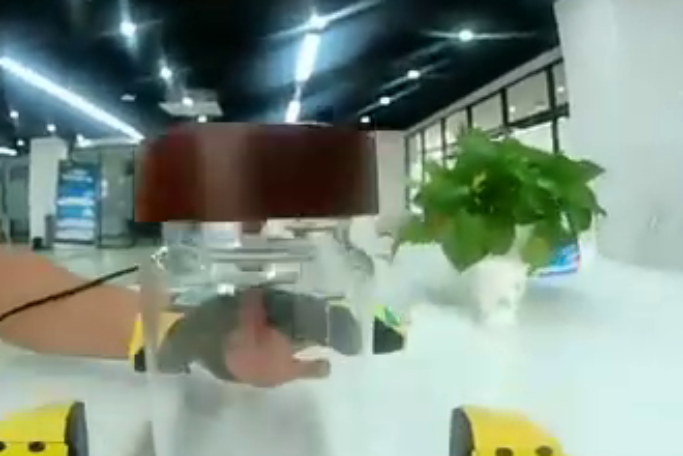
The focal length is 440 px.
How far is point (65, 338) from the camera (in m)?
0.348
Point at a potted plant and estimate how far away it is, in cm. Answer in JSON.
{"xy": [508, 200], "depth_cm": 59.1}
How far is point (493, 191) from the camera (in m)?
0.608
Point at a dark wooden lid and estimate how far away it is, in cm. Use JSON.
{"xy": [222, 173], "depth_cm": 10.6}
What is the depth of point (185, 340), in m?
0.114
